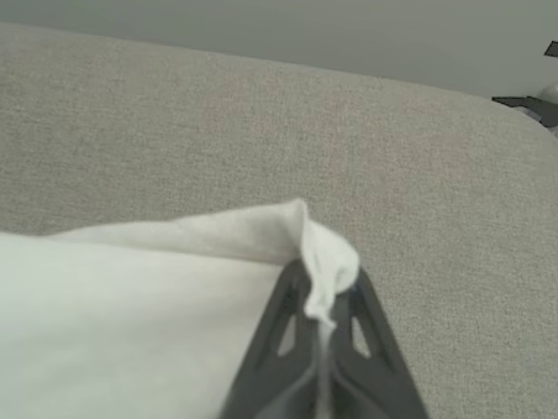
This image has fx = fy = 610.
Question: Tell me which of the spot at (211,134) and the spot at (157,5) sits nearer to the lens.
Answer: Looking at the spot at (211,134) and the spot at (157,5), the camera sits closer to the spot at (211,134).

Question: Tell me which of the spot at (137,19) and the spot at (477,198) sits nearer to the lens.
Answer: Looking at the spot at (137,19) and the spot at (477,198), the camera sits closer to the spot at (477,198).

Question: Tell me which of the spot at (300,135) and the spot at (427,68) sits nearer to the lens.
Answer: Looking at the spot at (300,135) and the spot at (427,68), the camera sits closer to the spot at (300,135).

